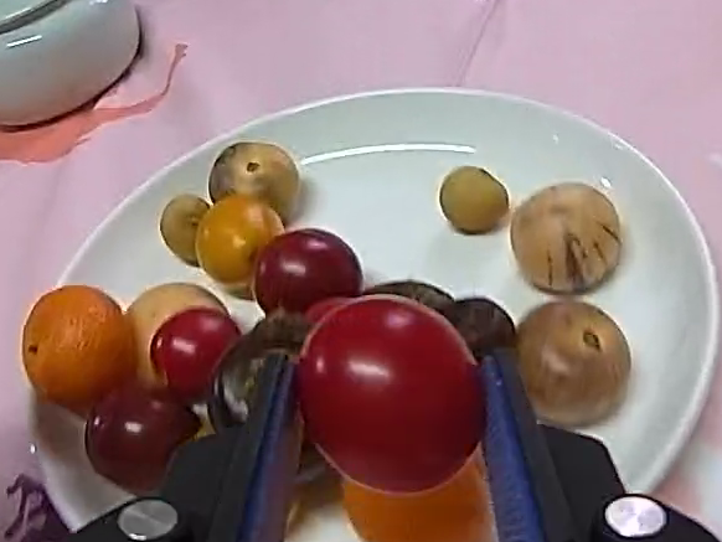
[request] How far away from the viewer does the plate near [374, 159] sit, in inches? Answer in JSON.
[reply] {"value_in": 14.1}
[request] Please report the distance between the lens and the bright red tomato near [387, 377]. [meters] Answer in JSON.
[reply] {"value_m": 0.110}
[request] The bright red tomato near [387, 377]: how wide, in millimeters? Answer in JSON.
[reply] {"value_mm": 28}
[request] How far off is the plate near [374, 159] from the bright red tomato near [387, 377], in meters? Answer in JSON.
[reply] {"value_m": 0.253}
